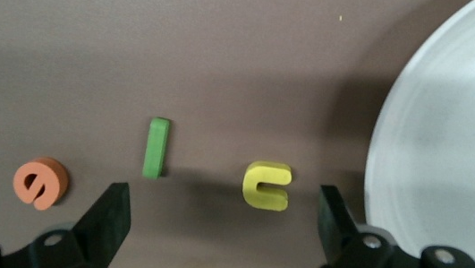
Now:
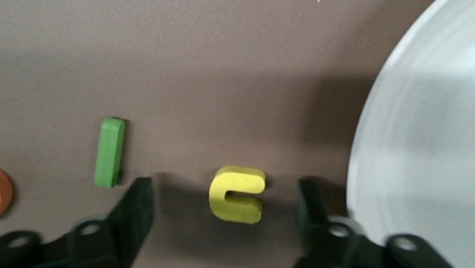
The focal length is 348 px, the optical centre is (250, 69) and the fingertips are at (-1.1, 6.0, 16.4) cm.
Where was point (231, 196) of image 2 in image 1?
[262, 187]
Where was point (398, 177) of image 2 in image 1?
[406, 171]
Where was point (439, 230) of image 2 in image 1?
[441, 217]
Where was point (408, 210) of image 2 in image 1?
[413, 199]
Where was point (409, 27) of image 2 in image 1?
[418, 43]
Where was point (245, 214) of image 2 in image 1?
[274, 203]
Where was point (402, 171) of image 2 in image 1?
[409, 166]
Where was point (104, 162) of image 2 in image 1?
[151, 157]
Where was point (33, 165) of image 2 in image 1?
[87, 158]
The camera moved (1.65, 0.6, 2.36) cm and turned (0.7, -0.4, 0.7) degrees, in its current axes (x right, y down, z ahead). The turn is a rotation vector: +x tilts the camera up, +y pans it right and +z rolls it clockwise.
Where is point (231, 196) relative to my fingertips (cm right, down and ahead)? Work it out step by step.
Match in image 1: (262, 187)
Lens distortion: small
Without the rotation = (262, 187) rotated by (-0.7, 0.4, -0.7) degrees = (266, 192)
Shift in x = 266 - 231 = 35 px
Pixels from centre = 266 - 250 = 16 px
Depth = (focal length × move right - pixels from centre × move ahead) / shift = (348 × 1.65 - 16 × 2.36) / 35 = (574.2 - 37.76) / 35 = 536.44 / 35 = 15.3 cm
Right of the camera = (x - centre x) × depth / focal length = (231 - 250) × 15.3 / 348 = -0.8 cm
Down from the camera = (y - centre y) × depth / focal length = (196 - 69) × 15.3 / 348 = 5.6 cm
Offset = (right, down, depth) - fingertips = (-0.8, 5.6, 15.3) - (-1.1, 6.0, 16.4) = (0.3, -0.4, -1.1) cm
Would the fingertips close on that exact spot? yes
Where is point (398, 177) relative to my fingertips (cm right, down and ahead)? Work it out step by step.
Match in image 1: (406, 171)
Lens distortion: small
Without the rotation = (406, 171) rotated by (-0.7, 0.4, -0.7) degrees = (411, 174)
Shift in x = 411 - 398 = 13 px
Pixels from centre = 411 - 250 = 161 px
Depth = (focal length × move right - pixels from centre × move ahead) / shift = (348 × 1.65 - 161 × 2.36) / 13 = (574.2 - 379.96) / 13 = 194.24 / 13 = 14.9 cm
Right of the camera = (x - centre x) × depth / focal length = (398 - 250) × 14.9 / 348 = 6.3 cm
Down from the camera = (y - centre y) × depth / focal length = (177 - 69) × 14.9 / 348 = 4.6 cm
Offset = (right, down, depth) - fingertips = (6.3, 4.6, 14.9) - (-1.1, 6.0, 16.4) = (7.4, -1.4, -1.5) cm
Would the fingertips close on that exact spot? no
